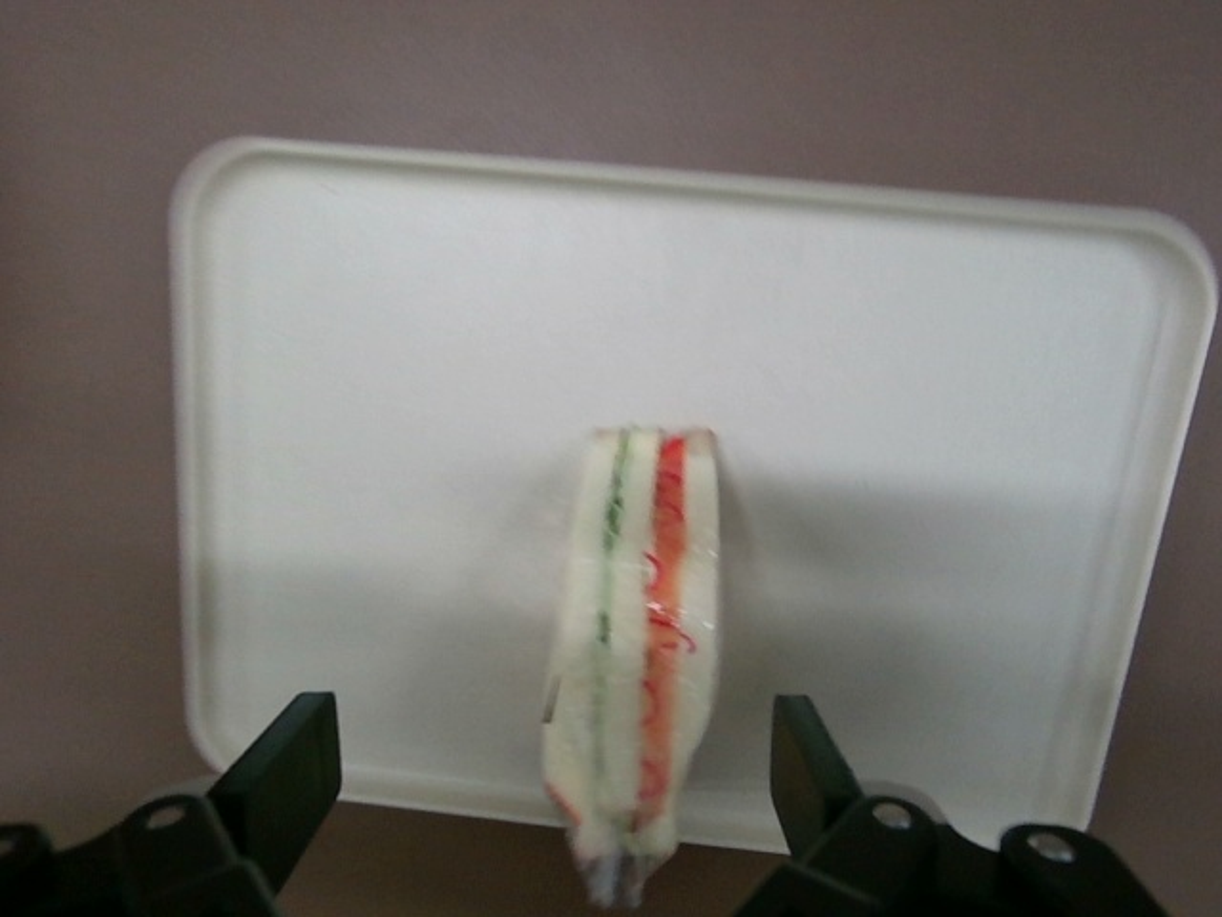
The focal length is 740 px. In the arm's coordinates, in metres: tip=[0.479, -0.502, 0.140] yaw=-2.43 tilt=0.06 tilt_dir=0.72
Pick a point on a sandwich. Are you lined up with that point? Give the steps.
Sandwich: pixel (636, 652)
Where the gripper would land: (592, 590)
Gap right in the image ≈ 0.014 m
Gap up in the image ≈ -0.017 m
Image right, in the arm's axes = (cos(yaw), sin(yaw)) = (cos(-2.43), sin(-2.43)) = (-0.757, -0.653)
Image up, in the arm's axes = (-sin(yaw), cos(yaw)) = (0.653, -0.757)
Move = gap right * image right + gap up * image up = 0.014 * (-0.757, -0.653) + (-0.017) * (0.653, -0.757) = (-0.022, 0.004) m
Goal = tip + move = (0.479, -0.502) + (-0.022, 0.004) = (0.457, -0.498) m
Length of the move = sqrt((-0.022)^2 + 0.004^2) = 0.022 m
Lined up (within 0.02 m)? 0.022 >= 0.02, so no
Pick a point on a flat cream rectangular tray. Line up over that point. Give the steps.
Flat cream rectangular tray: pixel (380, 346)
Where the gripper would land: (592, 590)
Gap right in the image ≈ -0.086 m
Gap up in the image ≈ 0.079 m
Image right, in the arm's axes = (cos(yaw), sin(yaw)) = (cos(-2.43), sin(-2.43)) = (-0.757, -0.653)
Image up, in the arm's axes = (-sin(yaw), cos(yaw)) = (0.653, -0.757)
Move = gap right * image right + gap up * image up = -0.086 * (-0.757, -0.653) + 0.079 * (0.653, -0.757) = (0.117, -0.004) m
Goal = tip + move = (0.479, -0.502) + (0.117, -0.004) = (0.596, -0.506) m
Length of the move = sqrt(0.117^2 + (-0.004)^2) = 0.117 m
Lined up to begin with (within 0.02 m)? 0.117 >= 0.02, so no
